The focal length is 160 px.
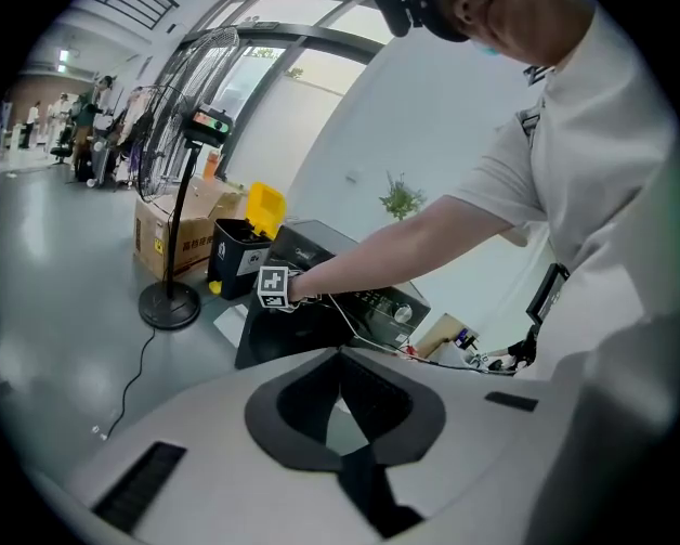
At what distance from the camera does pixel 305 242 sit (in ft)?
1.575

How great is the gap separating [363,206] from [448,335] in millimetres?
1480

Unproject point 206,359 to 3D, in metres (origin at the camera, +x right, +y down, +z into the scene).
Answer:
(-0.737, 0.480, 0.693)

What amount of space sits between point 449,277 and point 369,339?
3.526 ft

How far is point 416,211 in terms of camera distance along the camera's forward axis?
2.037 ft

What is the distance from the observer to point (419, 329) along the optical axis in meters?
1.412

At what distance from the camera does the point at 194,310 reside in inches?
32.89

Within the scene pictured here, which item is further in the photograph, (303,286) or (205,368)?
(205,368)

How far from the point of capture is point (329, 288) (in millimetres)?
335

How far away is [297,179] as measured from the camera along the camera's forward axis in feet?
3.580

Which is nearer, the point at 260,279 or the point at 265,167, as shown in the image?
the point at 260,279

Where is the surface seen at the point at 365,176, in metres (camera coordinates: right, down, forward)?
(0.180, -0.681, 1.051)

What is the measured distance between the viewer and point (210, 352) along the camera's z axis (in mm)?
738

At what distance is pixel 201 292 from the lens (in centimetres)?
101.7

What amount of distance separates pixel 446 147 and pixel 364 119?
64.4cm

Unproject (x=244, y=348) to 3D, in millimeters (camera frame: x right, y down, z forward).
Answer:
(-459, 365, 680)

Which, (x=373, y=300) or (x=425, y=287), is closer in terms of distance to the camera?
(x=373, y=300)

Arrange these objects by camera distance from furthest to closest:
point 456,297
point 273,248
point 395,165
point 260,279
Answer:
point 456,297
point 395,165
point 273,248
point 260,279

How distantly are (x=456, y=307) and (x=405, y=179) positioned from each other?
1203 millimetres

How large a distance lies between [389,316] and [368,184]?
94.1 centimetres

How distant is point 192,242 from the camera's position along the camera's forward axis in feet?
3.153

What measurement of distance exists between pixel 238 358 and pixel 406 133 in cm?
178.0

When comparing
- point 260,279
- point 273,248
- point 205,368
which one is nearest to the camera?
point 260,279
